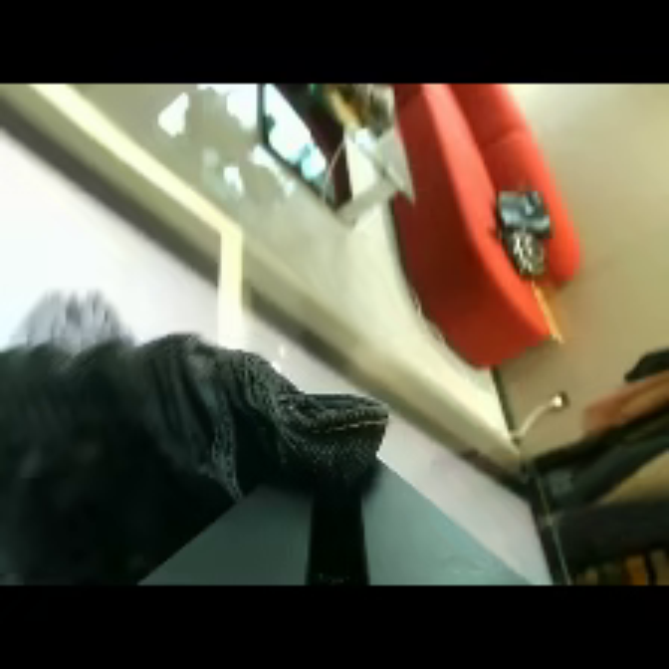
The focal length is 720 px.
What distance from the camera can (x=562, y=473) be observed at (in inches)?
63.11

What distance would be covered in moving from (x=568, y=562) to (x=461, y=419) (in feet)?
1.152

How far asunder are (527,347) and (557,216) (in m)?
1.153

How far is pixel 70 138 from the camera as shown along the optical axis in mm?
751

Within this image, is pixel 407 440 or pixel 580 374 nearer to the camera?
pixel 407 440

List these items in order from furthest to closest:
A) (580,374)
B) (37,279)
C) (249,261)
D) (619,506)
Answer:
(580,374), (619,506), (249,261), (37,279)

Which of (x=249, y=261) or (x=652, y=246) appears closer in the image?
(x=249, y=261)

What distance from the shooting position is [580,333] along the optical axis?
4299mm

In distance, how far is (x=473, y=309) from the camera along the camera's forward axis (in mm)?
3994

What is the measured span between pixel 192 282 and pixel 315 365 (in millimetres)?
231

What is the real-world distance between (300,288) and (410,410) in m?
0.298

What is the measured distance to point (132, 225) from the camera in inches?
30.99

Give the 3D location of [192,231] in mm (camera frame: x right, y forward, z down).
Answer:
(-147, 866, -140)

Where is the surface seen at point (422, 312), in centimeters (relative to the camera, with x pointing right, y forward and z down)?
(60.0, 397.8, -19.4)

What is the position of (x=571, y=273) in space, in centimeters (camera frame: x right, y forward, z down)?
(163.0, 453.4, -46.8)

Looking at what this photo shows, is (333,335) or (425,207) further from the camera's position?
(425,207)

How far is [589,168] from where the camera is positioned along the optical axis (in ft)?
15.997

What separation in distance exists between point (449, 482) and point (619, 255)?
3.700m

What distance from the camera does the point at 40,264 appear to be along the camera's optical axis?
2.117 feet

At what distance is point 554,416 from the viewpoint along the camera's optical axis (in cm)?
414.1

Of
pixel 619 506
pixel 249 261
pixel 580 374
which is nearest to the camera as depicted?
pixel 249 261

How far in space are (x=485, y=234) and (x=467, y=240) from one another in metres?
0.268

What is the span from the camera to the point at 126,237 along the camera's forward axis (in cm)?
76.8
